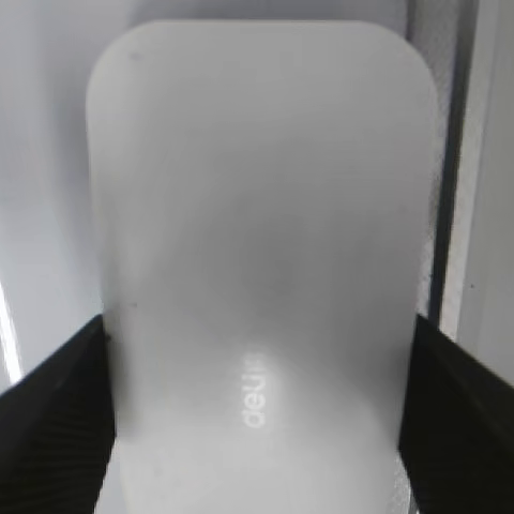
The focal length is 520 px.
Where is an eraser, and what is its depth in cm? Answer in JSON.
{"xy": [262, 246], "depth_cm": 9.5}
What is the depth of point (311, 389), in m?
0.104
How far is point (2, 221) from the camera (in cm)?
14.4
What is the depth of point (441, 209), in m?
0.133
